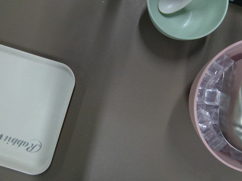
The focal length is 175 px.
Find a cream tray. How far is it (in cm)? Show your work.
Pixel: (26, 113)
Endpoints: (6, 167), (40, 56)
Apparent size = √((40 - 6)² + (167 - 56)²) = 116 px
Actual size ≈ 22.7 cm
Depth = focal length × actual size / apparent size = 175 × 22.7 / 116 = 34.2 cm
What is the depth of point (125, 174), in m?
0.348
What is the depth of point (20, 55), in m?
0.341
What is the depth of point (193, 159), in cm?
34.8
